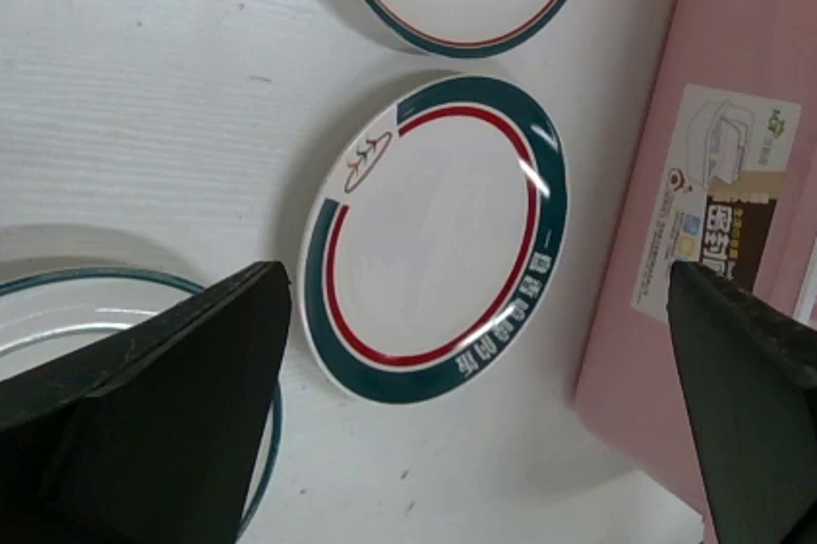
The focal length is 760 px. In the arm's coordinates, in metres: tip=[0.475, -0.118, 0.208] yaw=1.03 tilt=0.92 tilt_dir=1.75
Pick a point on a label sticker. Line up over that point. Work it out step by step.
Label sticker: pixel (723, 179)
Going straight down, the gripper lands at: (124, 121)
Offset right in the picture ≈ 0.306 m
Offset up in the picture ≈ -0.077 m
Picture right, in the arm's axes = (cos(yaw), sin(yaw)) = (cos(1.03), sin(1.03)) = (0.515, 0.857)
Picture up, in the arm's axes = (-sin(yaw), cos(yaw)) = (-0.857, 0.515)
Move = offset right × picture right + offset up × picture up = 0.306 × (0.515, 0.857) + (-0.077) × (-0.857, 0.515) = (0.224, 0.223) m
Goal = tip + move = (0.475, -0.118) + (0.224, 0.223) = (0.699, 0.105) m
Distance to move = √(0.224² + 0.223²) = 0.316 m
Already lined up (within 0.02 m)? 0.316 ≥ 0.02, so no
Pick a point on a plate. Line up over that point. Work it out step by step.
Plate: pixel (440, 211)
Going straight down, the gripper lands at: (124, 121)
Offset right in the picture ≈ 0.146 m
Offset up in the picture ≈ -0.074 m
Picture right, in the arm's axes = (cos(yaw), sin(yaw)) = (cos(1.03), sin(1.03)) = (0.515, 0.857)
Picture up, in the arm's axes = (-sin(yaw), cos(yaw)) = (-0.857, 0.515)
Move = offset right × picture right + offset up × picture up = 0.146 × (0.515, 0.857) + (-0.074) × (-0.857, 0.515) = (0.139, 0.087) m
Goal = tip + move = (0.475, -0.118) + (0.139, 0.087) = (0.614, -0.031) m
Distance to move = √(0.139² + 0.087²) = 0.164 m
Already lined up (within 0.02 m)? 0.164 ≥ 0.02, so no
